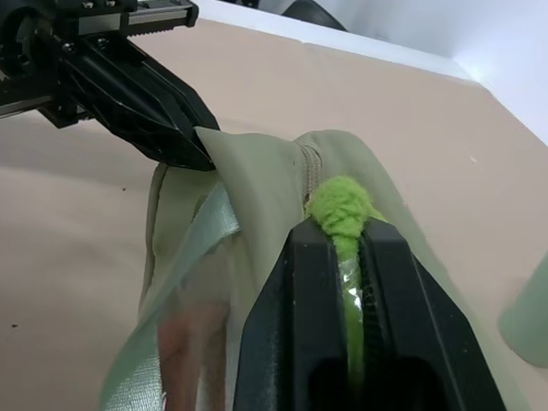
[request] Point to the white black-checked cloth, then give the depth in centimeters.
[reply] not in view
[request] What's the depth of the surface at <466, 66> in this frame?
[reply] 81.3 cm
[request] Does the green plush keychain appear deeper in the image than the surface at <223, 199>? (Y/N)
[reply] N
